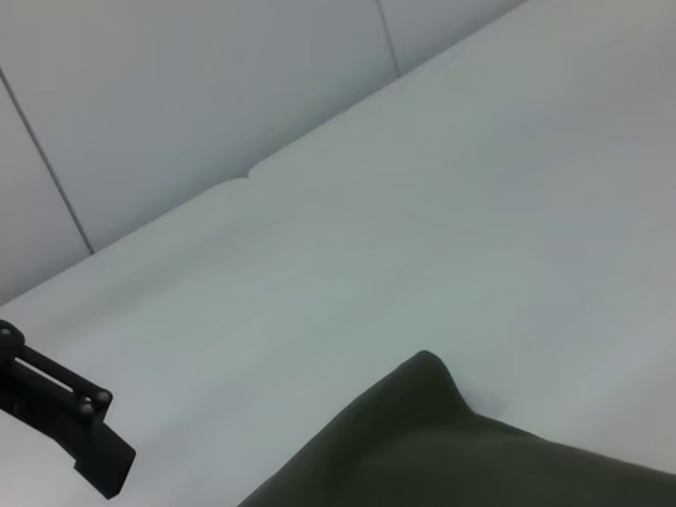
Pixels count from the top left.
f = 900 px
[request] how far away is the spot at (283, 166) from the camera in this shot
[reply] Depth: 84cm.
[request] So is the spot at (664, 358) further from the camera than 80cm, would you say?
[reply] no
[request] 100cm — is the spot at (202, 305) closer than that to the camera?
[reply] yes
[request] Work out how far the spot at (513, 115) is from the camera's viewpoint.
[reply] Somewhere near 76cm.
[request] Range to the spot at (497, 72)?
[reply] The spot at (497, 72) sits about 87cm away.
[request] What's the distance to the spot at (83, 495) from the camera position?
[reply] Somewhere near 49cm.
